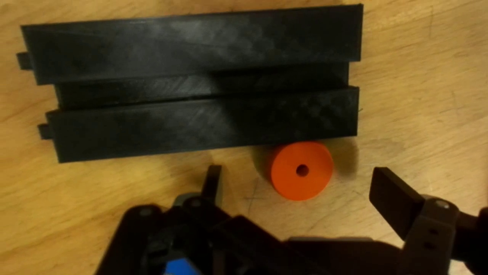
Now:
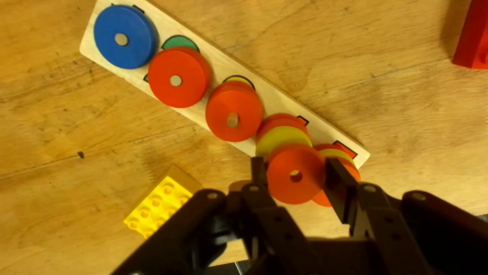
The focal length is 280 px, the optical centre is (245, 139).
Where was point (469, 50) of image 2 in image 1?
out of view
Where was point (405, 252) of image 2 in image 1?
on the gripper
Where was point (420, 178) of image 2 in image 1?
out of view
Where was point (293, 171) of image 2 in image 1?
moved
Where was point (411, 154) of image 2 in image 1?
out of view
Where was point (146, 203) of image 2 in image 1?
out of view
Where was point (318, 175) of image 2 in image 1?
moved
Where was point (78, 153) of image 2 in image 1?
out of view
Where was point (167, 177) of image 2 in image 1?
out of view
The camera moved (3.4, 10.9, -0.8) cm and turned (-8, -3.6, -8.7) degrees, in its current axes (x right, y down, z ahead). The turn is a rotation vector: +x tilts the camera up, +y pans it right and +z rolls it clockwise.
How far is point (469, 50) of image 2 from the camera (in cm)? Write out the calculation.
Match in image 1: out of view, so can't triangulate
Depth: about 17.7 cm
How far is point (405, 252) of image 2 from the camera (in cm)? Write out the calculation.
Match in image 1: it moves with the camera, so can't triangulate
Depth: about 7.9 cm
